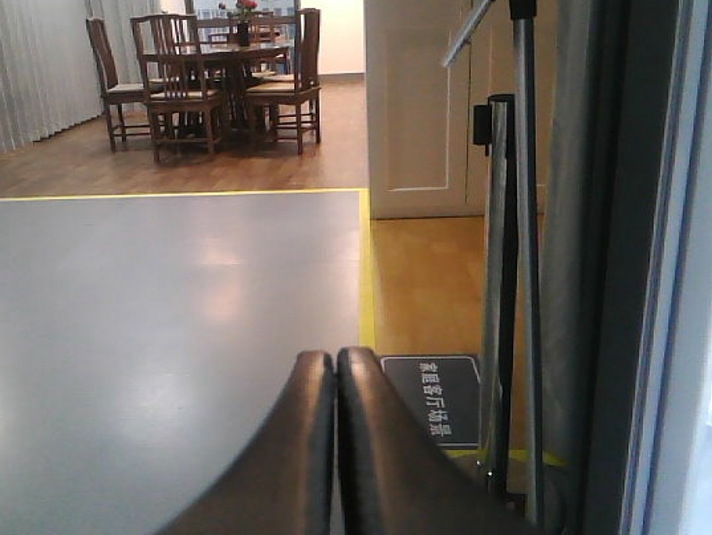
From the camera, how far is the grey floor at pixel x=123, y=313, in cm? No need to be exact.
Somewhere near 244 centimeters.
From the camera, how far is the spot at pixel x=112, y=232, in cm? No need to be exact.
Somewhere near 333 centimeters.
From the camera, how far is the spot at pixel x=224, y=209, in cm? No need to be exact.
Somewhere near 364 centimeters.
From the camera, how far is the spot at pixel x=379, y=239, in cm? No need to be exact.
Somewhere near 306 centimeters.
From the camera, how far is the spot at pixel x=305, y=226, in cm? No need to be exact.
Somewhere near 329 centimeters.
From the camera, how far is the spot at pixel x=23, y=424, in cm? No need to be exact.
Somewhere near 181 centimeters.
